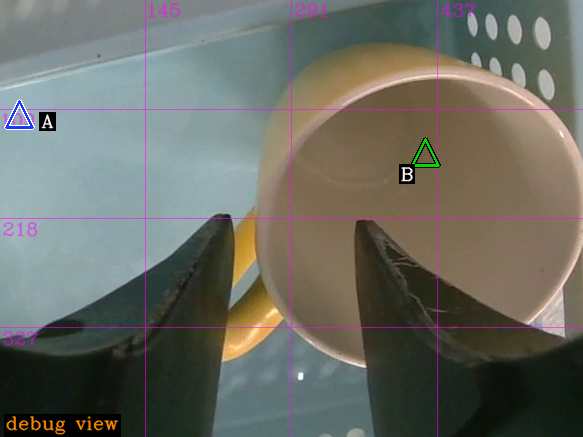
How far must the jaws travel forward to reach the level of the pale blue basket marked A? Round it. 0.07 meters
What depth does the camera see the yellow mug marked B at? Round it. 0.20 meters
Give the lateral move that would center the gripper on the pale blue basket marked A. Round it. Left by 0.11 meters
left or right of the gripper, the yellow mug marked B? Right
